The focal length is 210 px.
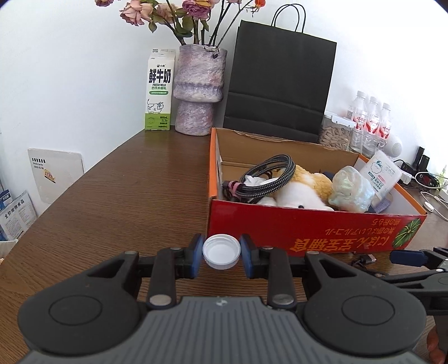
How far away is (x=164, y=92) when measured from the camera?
50.4 centimetres

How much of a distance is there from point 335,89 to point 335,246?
1.808 ft

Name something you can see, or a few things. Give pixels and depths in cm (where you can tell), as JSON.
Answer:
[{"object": "cable", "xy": [366, 259]}, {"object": "box", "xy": [308, 224], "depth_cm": 18.2}, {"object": "white cap", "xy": [221, 255], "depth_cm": 12.6}]

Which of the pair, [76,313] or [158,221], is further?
[158,221]

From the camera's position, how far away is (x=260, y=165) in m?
0.31

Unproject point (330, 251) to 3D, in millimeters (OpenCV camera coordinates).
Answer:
(125, 74, 210)

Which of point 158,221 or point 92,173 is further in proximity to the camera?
point 92,173

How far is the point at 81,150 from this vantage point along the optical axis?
27.82 inches

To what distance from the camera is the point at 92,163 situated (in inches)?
28.81

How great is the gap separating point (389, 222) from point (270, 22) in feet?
1.92

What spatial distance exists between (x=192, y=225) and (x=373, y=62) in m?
0.74

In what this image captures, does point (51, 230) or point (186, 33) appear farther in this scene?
point (186, 33)

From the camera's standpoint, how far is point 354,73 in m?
0.50

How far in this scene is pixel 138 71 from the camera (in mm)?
555

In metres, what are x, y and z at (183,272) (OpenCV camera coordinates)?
(-0.019, 0.041, 0.095)

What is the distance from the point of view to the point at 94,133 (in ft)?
2.19

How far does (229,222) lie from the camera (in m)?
0.18

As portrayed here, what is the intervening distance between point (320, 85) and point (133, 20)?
0.46 m
